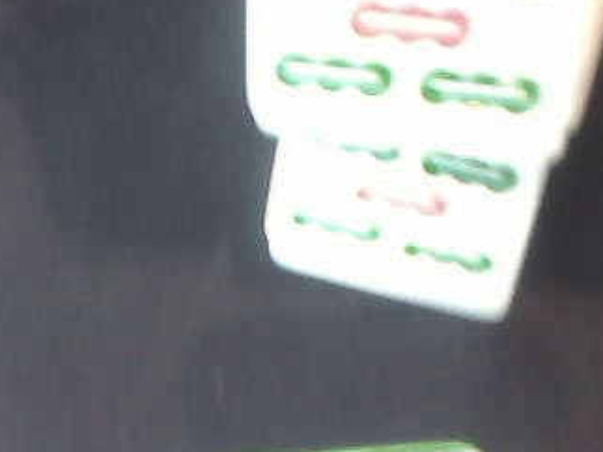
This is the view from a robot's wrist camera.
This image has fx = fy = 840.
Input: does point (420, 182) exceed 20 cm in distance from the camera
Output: No.
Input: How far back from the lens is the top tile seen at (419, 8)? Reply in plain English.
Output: Relative to the camera, the top tile seen at (419, 8) sits at a depth of 11.4 cm.
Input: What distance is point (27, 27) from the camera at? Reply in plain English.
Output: The distance between the lens and point (27, 27) is 17.6 cm.
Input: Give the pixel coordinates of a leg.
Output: I'd need a view that shows the leg, and this one doesn't.
